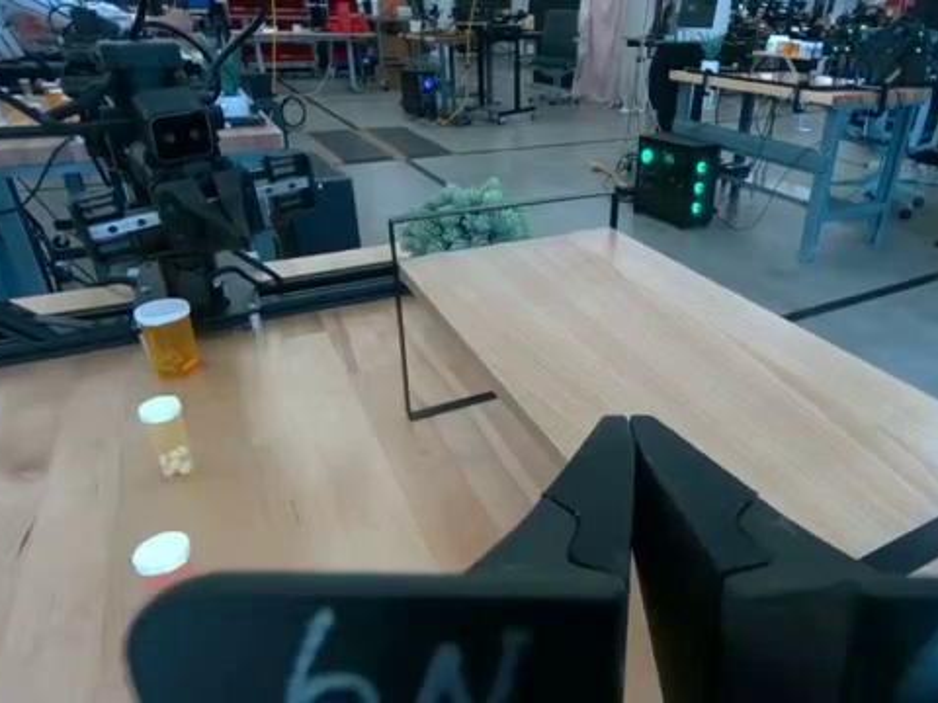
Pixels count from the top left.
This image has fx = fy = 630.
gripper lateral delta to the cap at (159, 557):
Left 23.1 centimeters.
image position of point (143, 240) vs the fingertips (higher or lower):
Higher.
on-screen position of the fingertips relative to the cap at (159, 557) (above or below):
Above.
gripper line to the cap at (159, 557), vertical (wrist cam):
Down 17.0 centimeters.
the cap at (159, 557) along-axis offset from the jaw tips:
18.1 centimeters.
